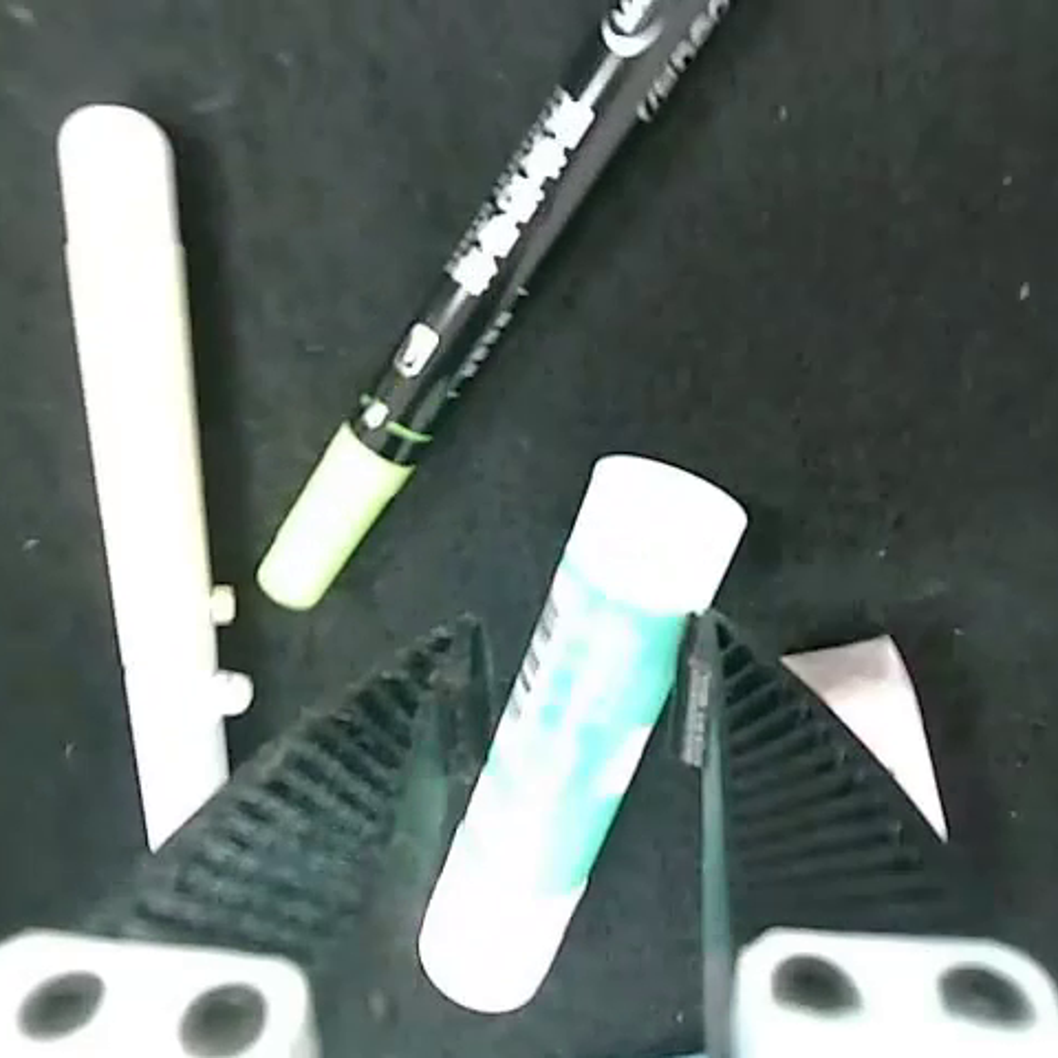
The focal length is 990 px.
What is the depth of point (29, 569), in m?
0.146
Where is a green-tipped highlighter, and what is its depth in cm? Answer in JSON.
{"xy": [461, 331], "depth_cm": 12.4}
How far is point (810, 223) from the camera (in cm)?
12.1
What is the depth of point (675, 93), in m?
0.117
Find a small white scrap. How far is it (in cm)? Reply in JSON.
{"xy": [869, 702], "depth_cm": 13.8}
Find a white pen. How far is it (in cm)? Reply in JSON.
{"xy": [142, 461], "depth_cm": 12.9}
